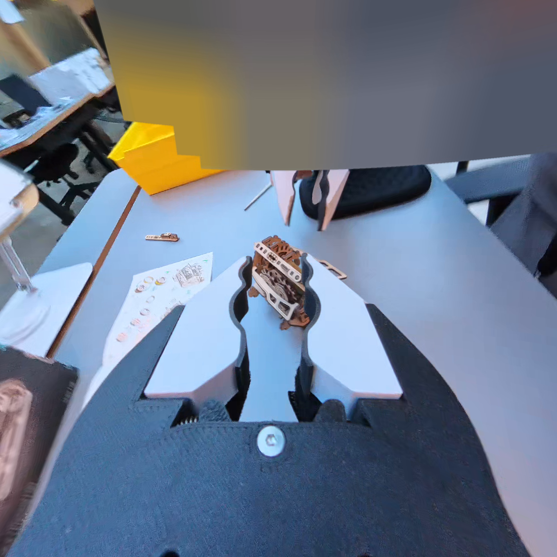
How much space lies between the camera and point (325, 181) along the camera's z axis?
22.1cm

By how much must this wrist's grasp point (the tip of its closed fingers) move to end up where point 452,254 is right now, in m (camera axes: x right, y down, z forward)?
(0.195, -0.012, 0.108)

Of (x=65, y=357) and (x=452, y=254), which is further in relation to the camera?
(x=65, y=357)

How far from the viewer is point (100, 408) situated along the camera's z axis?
60 mm

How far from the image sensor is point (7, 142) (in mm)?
1666

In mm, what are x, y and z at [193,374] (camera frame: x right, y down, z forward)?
(-25, 28, 68)

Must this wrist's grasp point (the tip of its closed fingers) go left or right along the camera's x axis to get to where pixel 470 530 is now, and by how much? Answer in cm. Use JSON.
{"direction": "right", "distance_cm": 3.3}

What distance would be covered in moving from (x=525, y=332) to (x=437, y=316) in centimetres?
6.5

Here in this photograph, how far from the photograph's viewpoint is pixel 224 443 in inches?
1.96

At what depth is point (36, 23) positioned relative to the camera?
3190 millimetres

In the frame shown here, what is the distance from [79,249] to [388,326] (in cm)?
61.9

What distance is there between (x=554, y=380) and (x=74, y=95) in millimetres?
3637

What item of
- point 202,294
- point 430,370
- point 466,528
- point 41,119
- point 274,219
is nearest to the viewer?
point 466,528

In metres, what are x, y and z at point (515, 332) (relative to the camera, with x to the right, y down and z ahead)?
(0.205, 0.047, 0.203)

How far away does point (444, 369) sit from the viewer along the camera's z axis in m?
0.200

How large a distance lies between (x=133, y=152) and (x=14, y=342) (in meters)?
0.381

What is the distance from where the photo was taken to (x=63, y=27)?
3397 mm

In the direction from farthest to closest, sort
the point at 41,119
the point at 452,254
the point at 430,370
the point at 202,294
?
the point at 41,119
the point at 452,254
the point at 202,294
the point at 430,370

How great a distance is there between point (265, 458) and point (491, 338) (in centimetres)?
24.7

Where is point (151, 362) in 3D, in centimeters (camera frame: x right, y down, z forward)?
(-3.9, 2.6, 7.2)

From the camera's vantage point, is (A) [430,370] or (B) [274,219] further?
(B) [274,219]

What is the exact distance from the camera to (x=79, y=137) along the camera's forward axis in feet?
7.733

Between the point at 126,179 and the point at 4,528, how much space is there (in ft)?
2.282

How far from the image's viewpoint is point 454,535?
39 millimetres

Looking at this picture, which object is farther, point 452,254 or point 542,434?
point 452,254

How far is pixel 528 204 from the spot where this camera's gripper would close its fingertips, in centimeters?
32.1

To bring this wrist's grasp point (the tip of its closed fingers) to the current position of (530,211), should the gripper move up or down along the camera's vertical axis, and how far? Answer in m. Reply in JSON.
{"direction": "up", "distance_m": 0.061}
